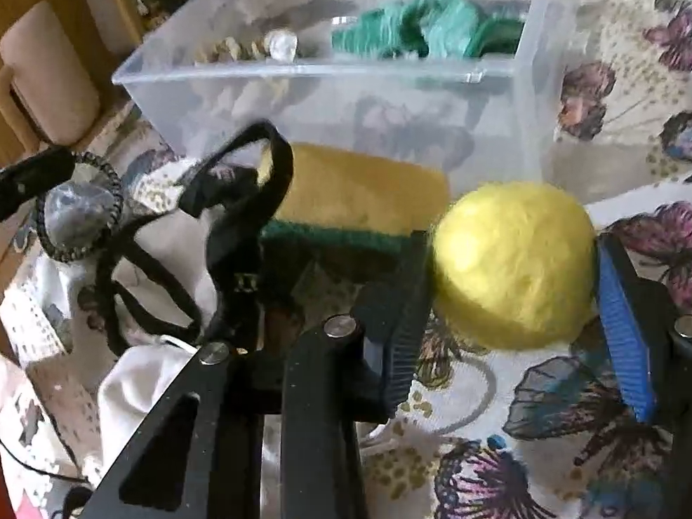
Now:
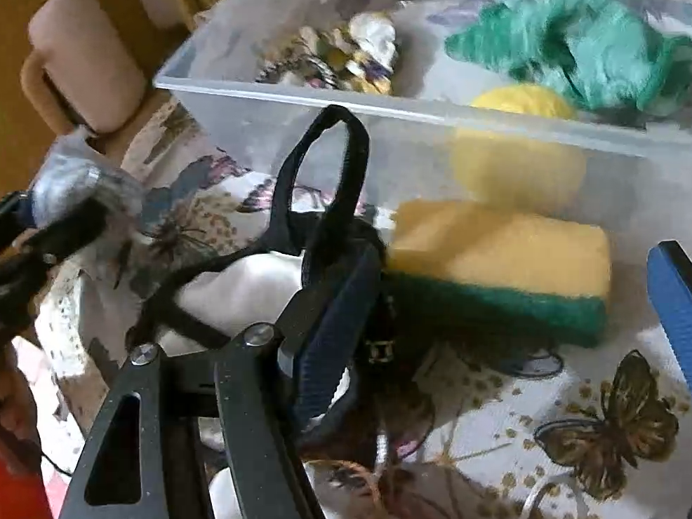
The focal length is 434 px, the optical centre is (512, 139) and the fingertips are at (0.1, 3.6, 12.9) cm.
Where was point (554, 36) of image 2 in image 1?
[411, 27]
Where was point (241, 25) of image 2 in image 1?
[181, 44]
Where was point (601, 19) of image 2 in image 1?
[447, 11]
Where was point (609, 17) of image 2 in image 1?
[453, 8]
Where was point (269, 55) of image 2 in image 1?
[200, 60]
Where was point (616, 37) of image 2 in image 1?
[455, 22]
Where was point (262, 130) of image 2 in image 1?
[196, 125]
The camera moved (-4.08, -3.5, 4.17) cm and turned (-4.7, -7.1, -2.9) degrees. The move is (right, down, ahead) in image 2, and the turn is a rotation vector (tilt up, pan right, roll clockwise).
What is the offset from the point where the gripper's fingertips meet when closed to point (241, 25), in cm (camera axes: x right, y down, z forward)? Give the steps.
Same point in image 1: (181, 44)
Lens distortion: too large to triangulate
Depth ≈ 20.3 cm
Right of the camera ≈ -15.2 cm
Down from the camera ≈ -6.4 cm
From the fingertips = (right, down, depth) - fingertips = (-15.2, -6.4, 20.3) - (0.1, 3.6, 12.9) = (-15.3, -10.0, 7.4) cm
Between the fingers? no
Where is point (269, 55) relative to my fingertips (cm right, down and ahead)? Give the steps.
Same point in image 1: (200, 60)
Lens distortion: too large to triangulate
Depth ≈ 22.3 cm
Right of the camera ≈ -14.3 cm
Down from the camera ≈ -4.9 cm
From the fingertips = (right, down, depth) - fingertips = (-14.3, -4.9, 22.3) - (0.1, 3.6, 12.9) = (-14.4, -8.5, 9.4) cm
Between the fingers? no
